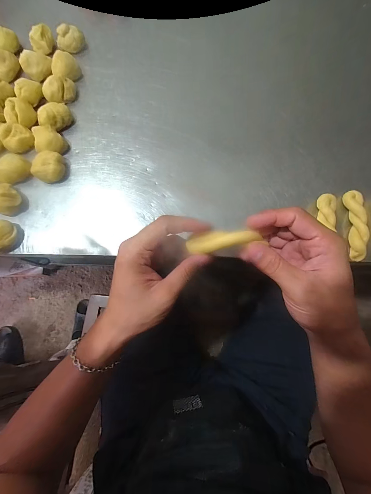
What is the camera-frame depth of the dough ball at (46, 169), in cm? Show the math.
Opposite edges: (30, 167), (67, 167)
Physical size across the line of sight ≈ 5.5 cm
Apparent size = 67 - 30 = 37 px
Focal length ≈ 230 px
Depth = focal length * physical size / apparent size = 230 * 5.5 / 37 = 34.2 cm
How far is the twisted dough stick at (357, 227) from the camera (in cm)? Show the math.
Opposite edges: (352, 190), (362, 260)
Physical size across the line of sight ≈ 10.1 cm
Apparent size = sqrt((362 - 352)^2 + (260 - 190)^2) = 71 px
Depth = focal length * physical size / apparent size = 230 * 10.1 / 71 = 32.7 cm
